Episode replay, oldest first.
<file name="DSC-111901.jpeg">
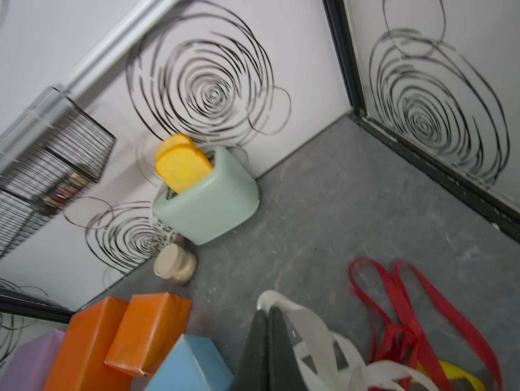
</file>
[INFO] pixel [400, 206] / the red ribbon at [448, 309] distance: 16.0 cm.
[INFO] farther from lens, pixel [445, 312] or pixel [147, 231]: Pixel [147, 231].
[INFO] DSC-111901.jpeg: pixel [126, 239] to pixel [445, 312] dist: 81.3 cm.
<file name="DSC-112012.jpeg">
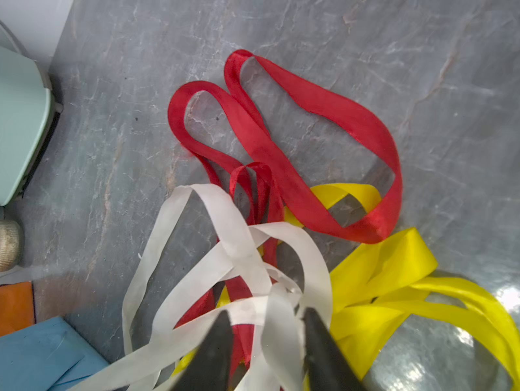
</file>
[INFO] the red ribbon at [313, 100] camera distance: 15.1 cm.
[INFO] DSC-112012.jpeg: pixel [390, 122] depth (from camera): 13.1 cm.
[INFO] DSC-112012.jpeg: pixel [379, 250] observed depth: 11.6 cm.
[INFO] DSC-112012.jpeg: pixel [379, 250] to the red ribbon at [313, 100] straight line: 10.0 cm.
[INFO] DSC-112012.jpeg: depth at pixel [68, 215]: 31.8 cm.
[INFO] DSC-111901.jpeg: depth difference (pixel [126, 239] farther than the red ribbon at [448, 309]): 44.7 cm.
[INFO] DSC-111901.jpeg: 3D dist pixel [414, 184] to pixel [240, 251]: 39.0 cm.
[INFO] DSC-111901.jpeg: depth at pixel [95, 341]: 47.6 cm.
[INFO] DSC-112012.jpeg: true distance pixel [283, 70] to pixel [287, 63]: 0.7 cm.
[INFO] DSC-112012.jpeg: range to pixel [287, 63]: 16.7 cm.
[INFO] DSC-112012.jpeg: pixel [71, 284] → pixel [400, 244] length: 38.8 cm.
